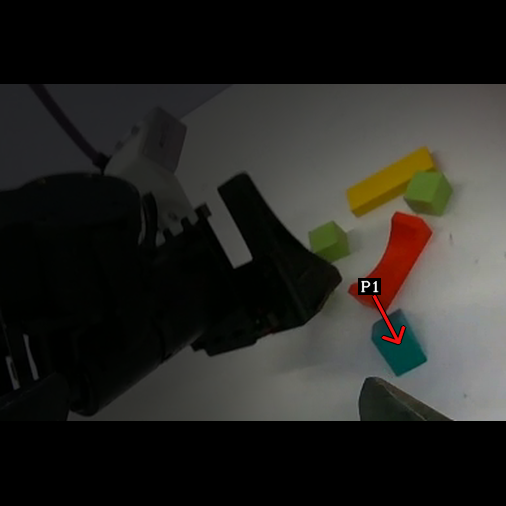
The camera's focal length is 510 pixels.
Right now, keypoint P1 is 252 mm from the gripper tips.
